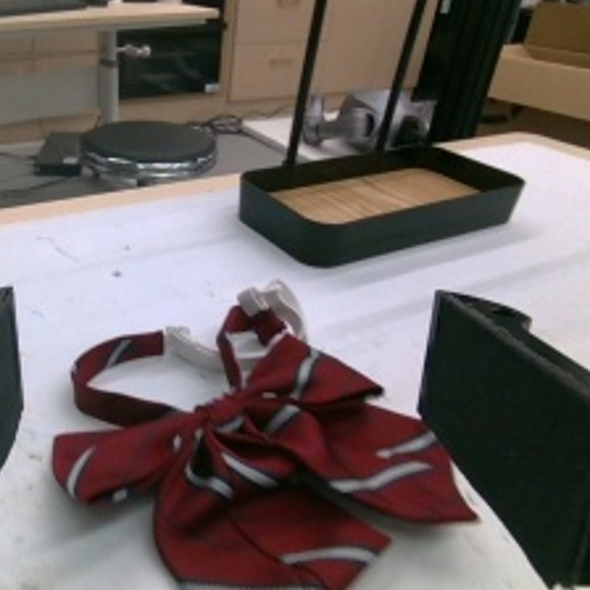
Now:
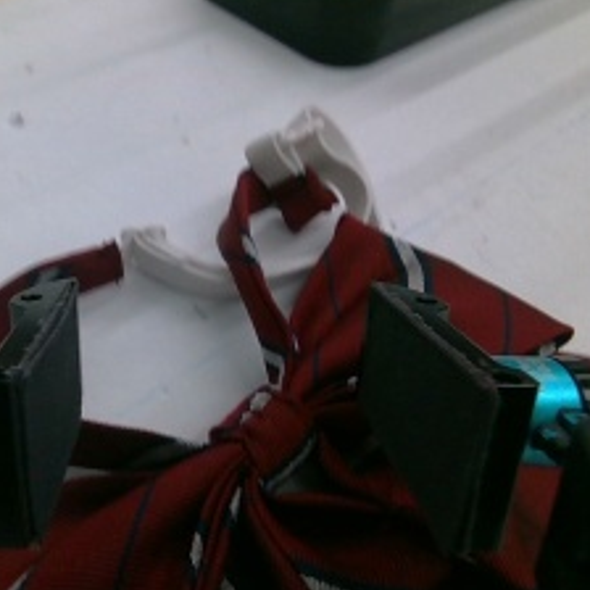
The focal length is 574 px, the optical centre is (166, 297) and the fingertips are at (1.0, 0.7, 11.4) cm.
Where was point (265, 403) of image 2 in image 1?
[222, 398]
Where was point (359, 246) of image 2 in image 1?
[291, 348]
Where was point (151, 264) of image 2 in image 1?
[180, 348]
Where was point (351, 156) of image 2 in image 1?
[296, 306]
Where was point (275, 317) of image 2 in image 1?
[236, 371]
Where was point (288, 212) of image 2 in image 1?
[259, 332]
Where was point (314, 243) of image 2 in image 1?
[269, 347]
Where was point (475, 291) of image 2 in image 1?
[339, 369]
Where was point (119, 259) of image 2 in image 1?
[162, 341]
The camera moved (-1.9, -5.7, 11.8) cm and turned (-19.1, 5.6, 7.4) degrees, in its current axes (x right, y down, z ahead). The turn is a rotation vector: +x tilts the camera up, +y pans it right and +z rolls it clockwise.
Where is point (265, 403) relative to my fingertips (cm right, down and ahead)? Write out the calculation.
In image 1: (222, 398)
Lens distortion: small
Corrected for the turn = (222, 398) rotated by (19.1, -5.6, -7.4) degrees = (165, 201)
Disparity in y = 201 - 403 = -202 px
Pixels from centre = 201 - 297 = -96 px
Depth = (focal length · move down - pixels from centre · move ahead) / disparity = (574 · (-5.7) - (-96) · 11.8) / (-202) = (-3271.8 - (-1132.8)) / (-202) = -2139 / (-202) = 10.6 cm
Right of the camera = (x - centre x) · depth / focal length = (265 - 166) · 10.6 / 574 = 1.8 cm
Down from the camera = (y - centre y) · depth / focal length = (403 - 297) · 10.6 / 574 = 2.0 cm
Offset = (right, down, depth) - fingertips = (1.8, 2.0, 10.6) - (1.0, 0.7, 11.4) = (0.8, 1.3, -0.8) cm
Between the fingers? yes
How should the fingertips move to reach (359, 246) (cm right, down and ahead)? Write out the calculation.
In image 1: (291, 348)
Lens distortion: small
Corrected for the turn = (291, 348) rotated by (19.1, -5.6, -7.4) degrees = (229, 141)
Disparity in x = 229 - 359 = -130 px
Pixels from centre = 229 - 166 = 63 px
Depth = (focal length · move right - pixels from centre · move ahead) / disparity = (574 · (-1.9) - 63 · 11.8) / (-130) = (-1090.6 - 743.4) / (-130) = -1834 / (-130) = 14.1 cm
Right of the camera = (x - centre x) · depth / focal length = (359 - 166) · 14.1 / 574 = 4.7 cm
Down from the camera = (y - centre y) · depth / focal length = (246 - 297) · 14.1 / 574 = -1.3 cm
Offset = (right, down, depth) - fingertips = (4.7, -1.3, 14.1) - (1.0, 0.7, 11.4) = (3.7, -2.0, 2.7) cm
Between the fingers? no
